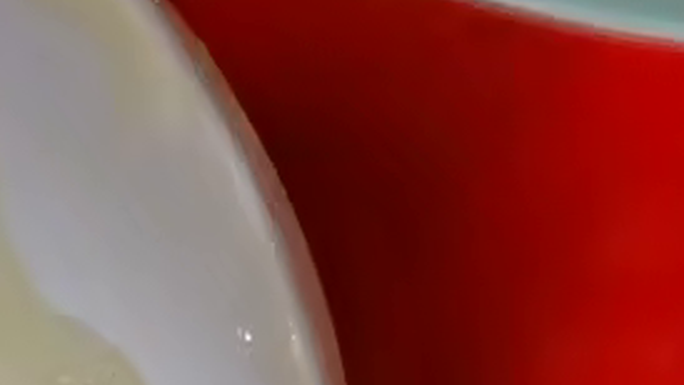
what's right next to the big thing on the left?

a red surface

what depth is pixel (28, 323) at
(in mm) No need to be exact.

117

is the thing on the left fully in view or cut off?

cut off by the frame

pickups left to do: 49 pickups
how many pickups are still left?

there are 49 pickups left.

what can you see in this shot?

a whitish, round-edged dish-like thing with yellowish patches, a red surface, and the edge of something pale teal.

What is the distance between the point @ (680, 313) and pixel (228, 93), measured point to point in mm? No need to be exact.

60

